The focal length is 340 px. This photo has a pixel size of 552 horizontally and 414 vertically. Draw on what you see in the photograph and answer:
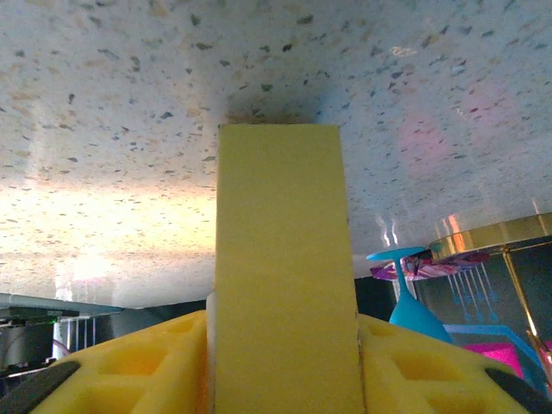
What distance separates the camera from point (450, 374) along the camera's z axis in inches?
2.50

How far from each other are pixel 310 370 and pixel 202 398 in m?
0.03

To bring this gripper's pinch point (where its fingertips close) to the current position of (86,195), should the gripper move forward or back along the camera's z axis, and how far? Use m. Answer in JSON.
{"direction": "forward", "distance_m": 0.031}

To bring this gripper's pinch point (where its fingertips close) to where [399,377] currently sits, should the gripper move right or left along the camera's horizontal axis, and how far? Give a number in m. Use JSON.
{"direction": "right", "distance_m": 0.021}

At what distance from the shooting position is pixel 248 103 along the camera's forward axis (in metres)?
0.09

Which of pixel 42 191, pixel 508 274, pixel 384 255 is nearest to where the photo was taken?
pixel 42 191

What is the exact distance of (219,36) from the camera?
0.208 ft

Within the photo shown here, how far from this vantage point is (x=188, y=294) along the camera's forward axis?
0.58 meters

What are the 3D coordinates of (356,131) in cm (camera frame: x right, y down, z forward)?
(2.6, -2.4, 10.7)

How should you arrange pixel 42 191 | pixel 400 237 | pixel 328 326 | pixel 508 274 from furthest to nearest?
pixel 508 274 > pixel 400 237 > pixel 42 191 > pixel 328 326

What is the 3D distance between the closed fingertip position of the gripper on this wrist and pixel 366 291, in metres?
0.88

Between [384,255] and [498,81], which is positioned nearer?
[498,81]

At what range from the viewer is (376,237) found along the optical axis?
309 mm

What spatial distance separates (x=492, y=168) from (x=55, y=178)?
0.19 m

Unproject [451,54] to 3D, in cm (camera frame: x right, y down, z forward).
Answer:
(4.1, -3.6, 7.8)

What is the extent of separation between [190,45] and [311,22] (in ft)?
0.08

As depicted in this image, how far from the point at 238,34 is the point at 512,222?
35.3 cm

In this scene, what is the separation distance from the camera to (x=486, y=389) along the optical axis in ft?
0.18

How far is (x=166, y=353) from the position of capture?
69mm

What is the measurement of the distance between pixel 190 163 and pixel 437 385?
90 millimetres

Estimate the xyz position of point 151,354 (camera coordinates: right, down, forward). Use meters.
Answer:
(-0.027, 0.032, 0.071)

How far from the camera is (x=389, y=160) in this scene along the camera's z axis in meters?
0.14

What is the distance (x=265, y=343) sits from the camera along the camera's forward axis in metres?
0.07

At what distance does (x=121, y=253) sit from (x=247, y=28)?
19.6cm

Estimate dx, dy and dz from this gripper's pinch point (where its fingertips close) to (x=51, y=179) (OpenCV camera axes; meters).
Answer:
(-0.074, -0.043, 0.015)

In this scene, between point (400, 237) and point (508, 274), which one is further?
point (508, 274)
